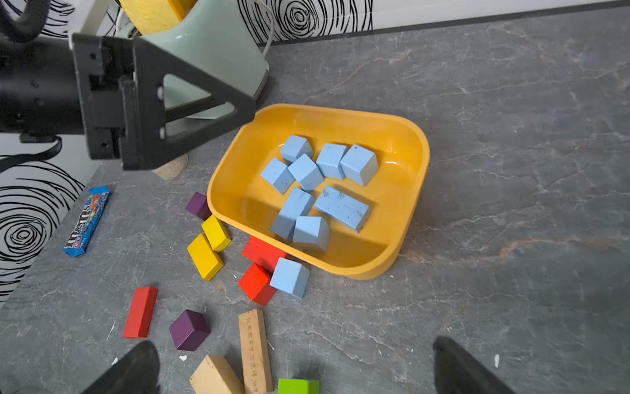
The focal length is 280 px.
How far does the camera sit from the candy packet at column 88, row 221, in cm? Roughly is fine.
51

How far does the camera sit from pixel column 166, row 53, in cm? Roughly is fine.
15

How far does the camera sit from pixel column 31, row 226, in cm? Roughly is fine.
58

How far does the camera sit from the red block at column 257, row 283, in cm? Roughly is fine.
31

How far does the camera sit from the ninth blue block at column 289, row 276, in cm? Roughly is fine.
30

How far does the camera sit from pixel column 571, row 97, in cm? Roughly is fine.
31

